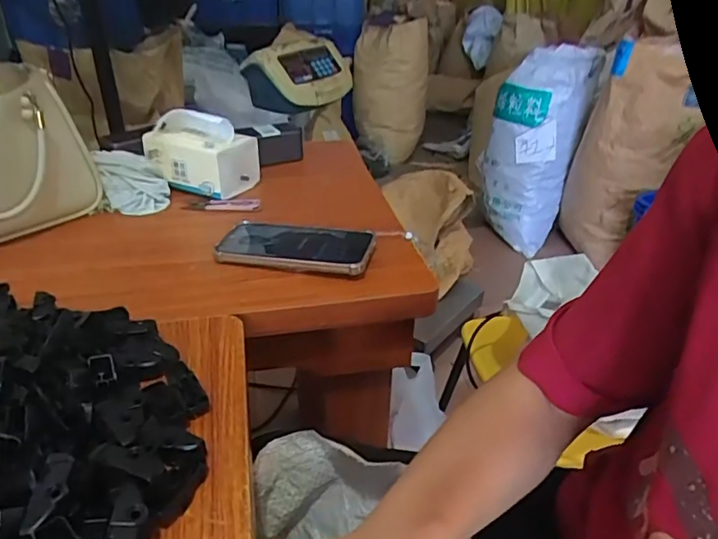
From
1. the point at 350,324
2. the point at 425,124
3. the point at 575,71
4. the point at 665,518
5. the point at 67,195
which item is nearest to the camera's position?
the point at 665,518

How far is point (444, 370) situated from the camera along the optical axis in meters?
1.324

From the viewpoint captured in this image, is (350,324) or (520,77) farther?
(520,77)

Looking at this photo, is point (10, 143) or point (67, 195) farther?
point (67, 195)

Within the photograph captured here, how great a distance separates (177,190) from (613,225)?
1.253 metres

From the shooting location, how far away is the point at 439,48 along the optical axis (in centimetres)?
270.9

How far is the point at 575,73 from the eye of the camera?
1481mm

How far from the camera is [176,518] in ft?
1.082

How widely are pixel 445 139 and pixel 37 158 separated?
7.166 ft

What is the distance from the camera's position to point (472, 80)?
267.8 centimetres

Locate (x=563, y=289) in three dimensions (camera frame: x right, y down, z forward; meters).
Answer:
(0.310, 0.030, 0.818)

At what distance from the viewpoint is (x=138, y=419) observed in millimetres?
377

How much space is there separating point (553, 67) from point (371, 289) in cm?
120.0

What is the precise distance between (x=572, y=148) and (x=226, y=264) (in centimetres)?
132.4

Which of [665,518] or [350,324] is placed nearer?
[665,518]

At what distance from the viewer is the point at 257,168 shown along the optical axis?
2.485 feet

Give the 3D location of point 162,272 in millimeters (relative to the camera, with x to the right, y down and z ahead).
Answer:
(-207, 3, 567)

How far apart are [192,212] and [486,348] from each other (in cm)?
52.8

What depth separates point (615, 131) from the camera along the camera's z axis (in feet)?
4.716

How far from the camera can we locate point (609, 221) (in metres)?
1.535

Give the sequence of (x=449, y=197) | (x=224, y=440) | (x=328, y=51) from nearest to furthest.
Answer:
(x=224, y=440), (x=328, y=51), (x=449, y=197)

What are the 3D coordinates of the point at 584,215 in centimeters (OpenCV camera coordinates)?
(67.2, -16.0, 161.1)

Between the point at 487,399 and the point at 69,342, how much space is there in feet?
1.039
